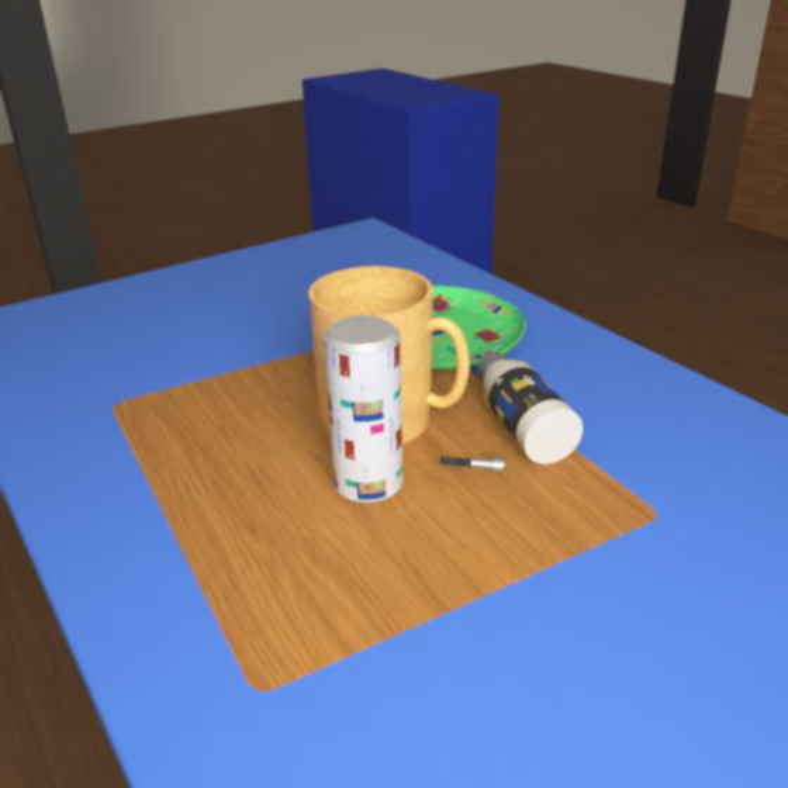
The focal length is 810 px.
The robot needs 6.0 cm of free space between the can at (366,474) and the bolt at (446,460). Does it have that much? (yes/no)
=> No
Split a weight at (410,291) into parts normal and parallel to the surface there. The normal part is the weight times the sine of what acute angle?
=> 0 deg
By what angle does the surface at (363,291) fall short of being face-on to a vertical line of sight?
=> 90 deg
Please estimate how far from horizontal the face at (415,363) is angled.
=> 89 deg
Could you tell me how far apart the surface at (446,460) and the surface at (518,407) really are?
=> 7.1 cm
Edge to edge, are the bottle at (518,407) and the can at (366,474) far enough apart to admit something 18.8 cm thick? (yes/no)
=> No
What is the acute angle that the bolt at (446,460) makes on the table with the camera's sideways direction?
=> 10 deg
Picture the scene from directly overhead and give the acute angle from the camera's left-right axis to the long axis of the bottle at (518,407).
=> 73 deg
